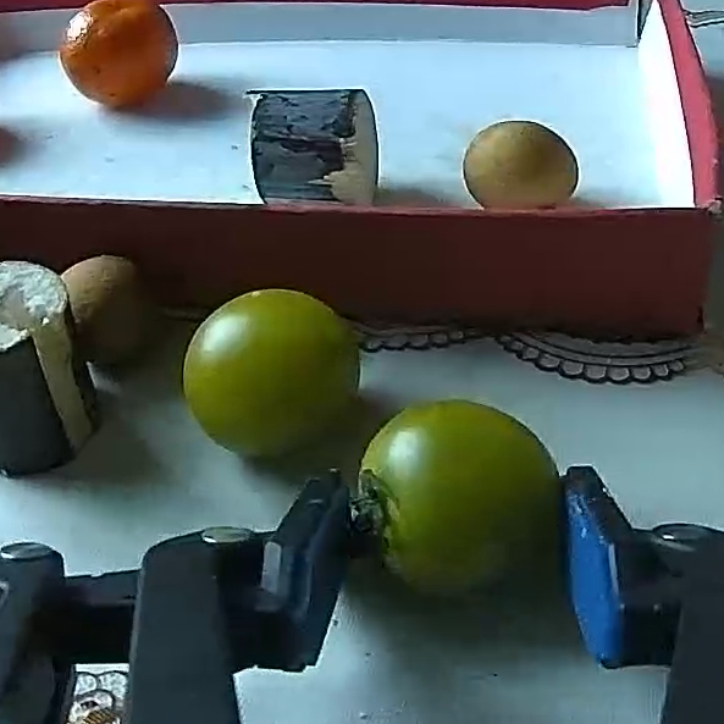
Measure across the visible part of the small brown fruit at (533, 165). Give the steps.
Physical size ≈ 3.1 cm
Opposite edges: (462, 165), (578, 165)
Size in pixels = 578 − 462 = 116 px
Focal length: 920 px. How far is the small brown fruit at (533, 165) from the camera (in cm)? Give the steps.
Depth = focal length × physical size / size in pixels = 920 × 3.1 / 116 = 24.6 cm
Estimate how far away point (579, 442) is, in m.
0.187
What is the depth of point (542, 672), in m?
0.142
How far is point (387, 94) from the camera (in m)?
0.323
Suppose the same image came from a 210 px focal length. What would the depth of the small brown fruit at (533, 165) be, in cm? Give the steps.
Depth = focal length × physical size / size in pixels = 210 × 3.1 / 116 = 5.6 cm
